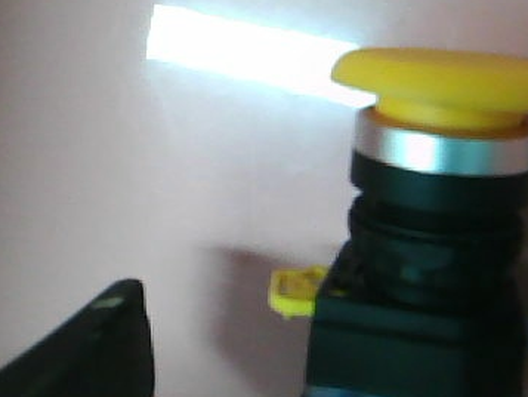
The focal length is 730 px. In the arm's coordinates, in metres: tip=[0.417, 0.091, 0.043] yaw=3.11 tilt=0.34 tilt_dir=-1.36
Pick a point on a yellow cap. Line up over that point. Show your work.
Yellow cap: pixel (429, 89)
Going straight down, the gripper lands at: (389, 328)
Gap right in the image ≈ 0.007 m
Gap up in the image ≈ 0.037 m
Image right, in the arm's axes = (cos(yaw), sin(yaw)) = (cos(3.11), sin(3.11)) = (-1.000, 0.032)
Image up, in the arm's axes = (-sin(yaw), cos(yaw)) = (-0.032, -1.000)
Move = gap right × image right + gap up × image up = 0.007 × (-1.000, 0.032) + 0.037 × (-0.032, -1.000) = (-0.008, -0.037) m
New position = tip + move = (0.417, 0.091) + (-0.008, -0.037) = (0.409, 0.054) m
Distance to move = √((-0.008)² + (-0.037)²) = 0.038 m
Lined up already (within 0.02 m)? 0.038 ≥ 0.02, so no
